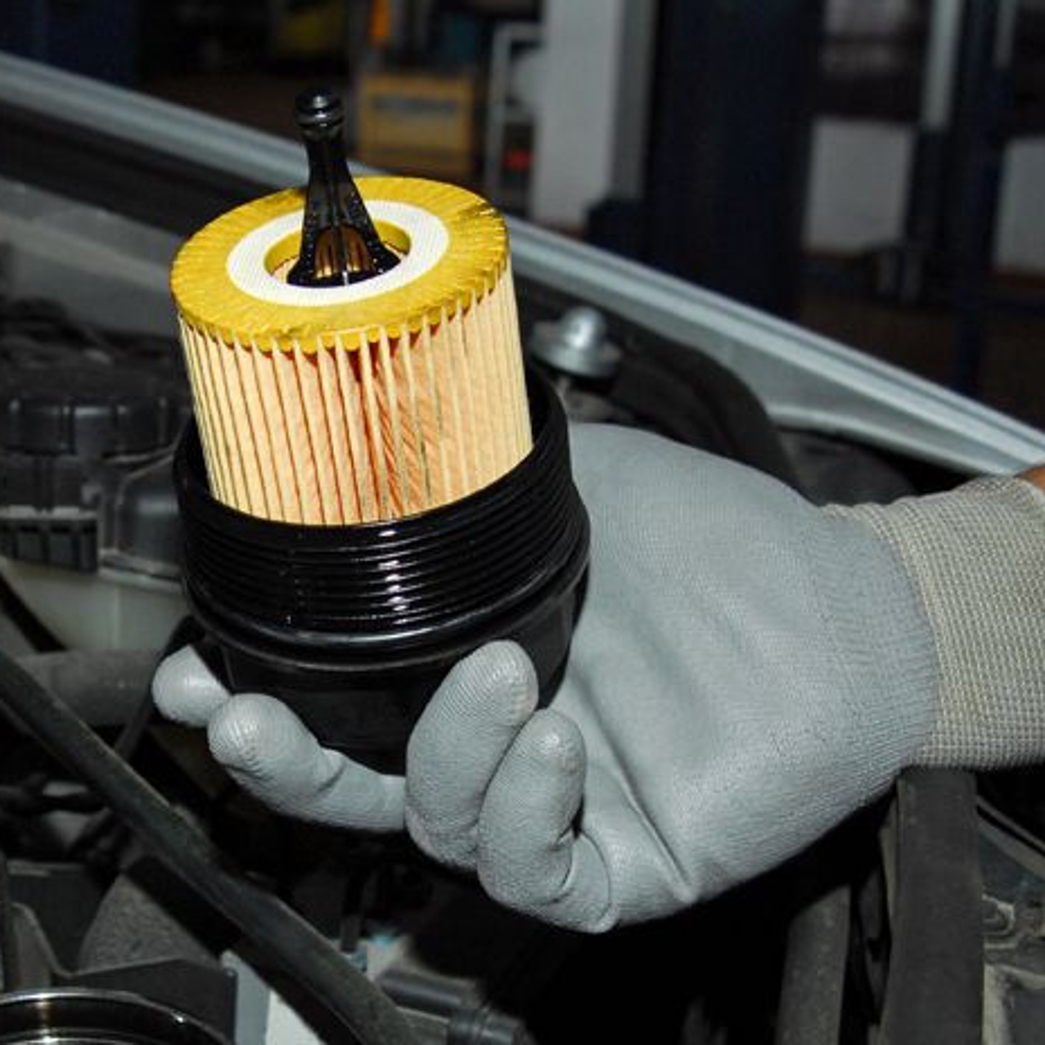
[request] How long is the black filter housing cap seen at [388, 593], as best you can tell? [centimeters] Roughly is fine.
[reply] 8
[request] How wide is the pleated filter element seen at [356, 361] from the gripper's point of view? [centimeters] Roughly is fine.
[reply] 7
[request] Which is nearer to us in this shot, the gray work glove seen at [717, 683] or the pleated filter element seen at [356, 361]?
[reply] pleated filter element
